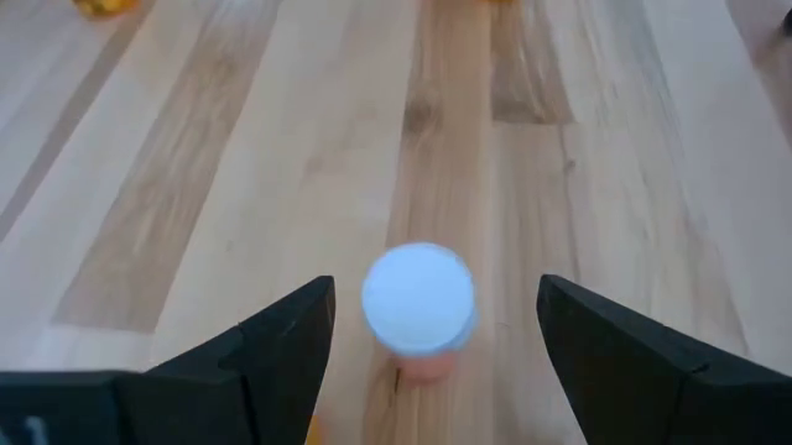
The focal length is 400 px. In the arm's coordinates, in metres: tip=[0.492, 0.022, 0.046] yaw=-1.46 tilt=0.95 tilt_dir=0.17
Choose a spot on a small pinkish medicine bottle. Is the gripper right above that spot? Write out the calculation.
Small pinkish medicine bottle: pixel (418, 289)
Going straight down, the gripper lands at: (438, 291)
Error right in the picture ~ -0.005 m
Error up in the picture ~ -0.008 m
Picture right, in the arm's axes = (cos(yaw), sin(yaw)) = (cos(-1.46), sin(-1.46)) = (0.111, -0.994)
Picture up, in the arm's axes = (-sin(yaw), cos(yaw)) = (0.994, 0.111)
Move = error right * picture right + error up * picture up = -0.005 * (0.111, -0.994) + (-0.008) * (0.994, 0.111) = (-0.009, 0.004) m
New position = tip + move = (0.492, 0.022) + (-0.009, 0.004) = (0.483, 0.026) m
Distance to move = sqrt((-0.009)**2 + 0.004**2) = 0.010 m
Lined up (within 0.02 m)? 0.010 < 0.02, so yes
